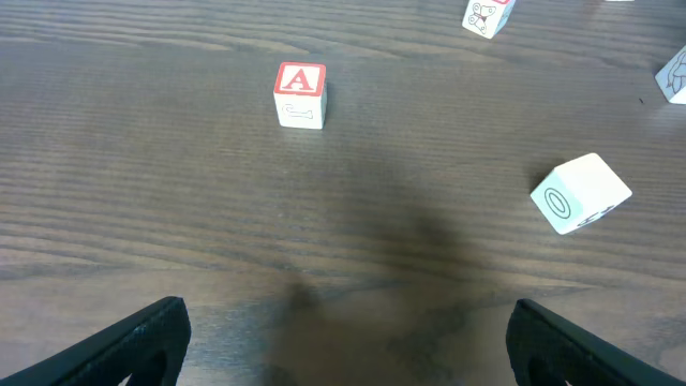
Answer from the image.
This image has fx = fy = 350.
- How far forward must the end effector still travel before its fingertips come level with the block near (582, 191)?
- Approx. 9.4 cm.
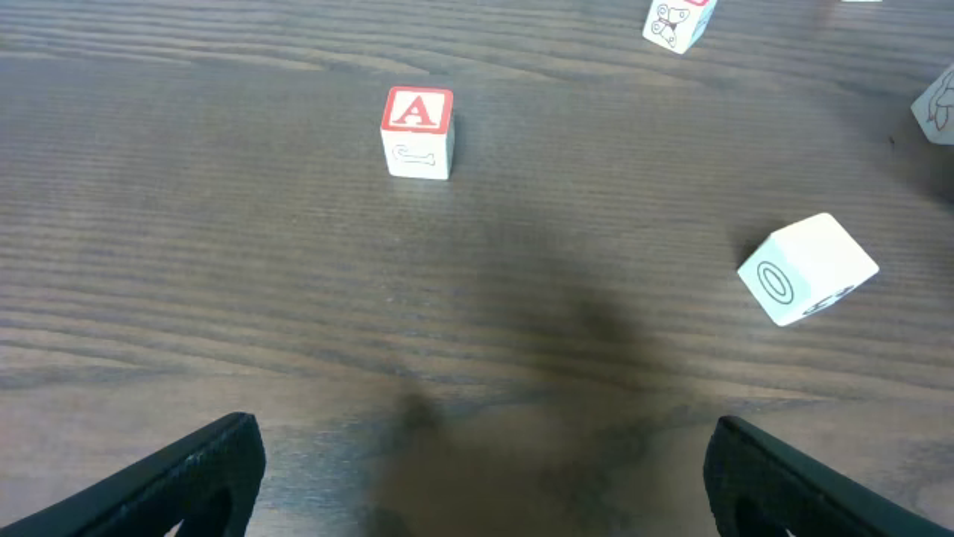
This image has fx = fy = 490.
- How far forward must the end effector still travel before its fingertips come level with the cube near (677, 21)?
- Approx. 24.5 cm.
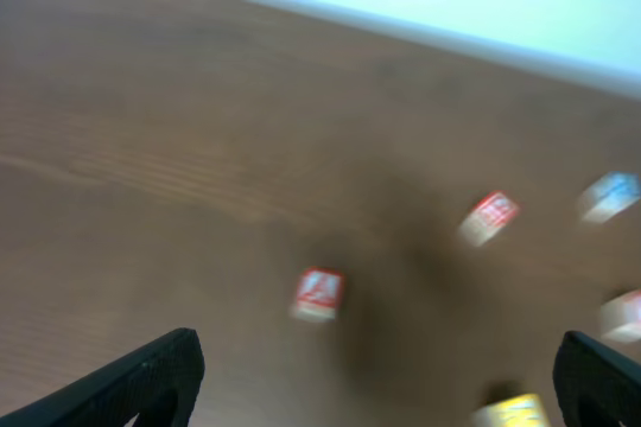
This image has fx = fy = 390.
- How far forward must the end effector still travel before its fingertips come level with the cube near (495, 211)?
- Approx. 26.0 cm.
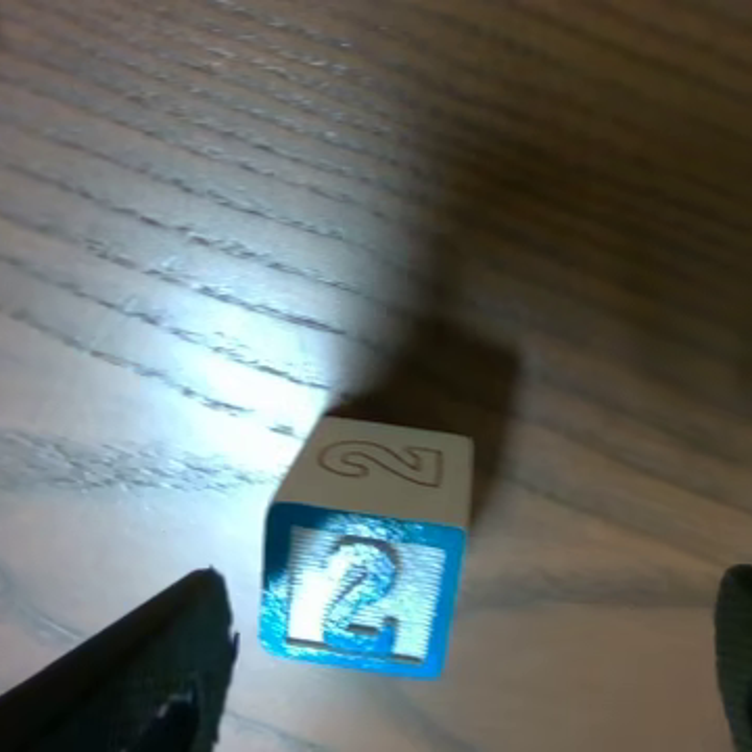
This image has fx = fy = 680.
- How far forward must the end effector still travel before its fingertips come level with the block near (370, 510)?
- Approx. 1.1 cm.
